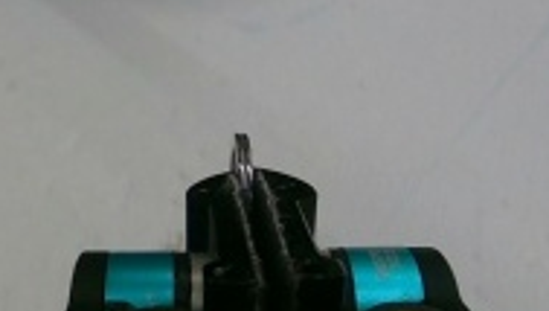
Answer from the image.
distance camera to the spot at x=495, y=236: 0.204 m
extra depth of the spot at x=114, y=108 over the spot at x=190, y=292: 0.153 m
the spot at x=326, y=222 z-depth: 0.209 m
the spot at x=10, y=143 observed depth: 0.229 m
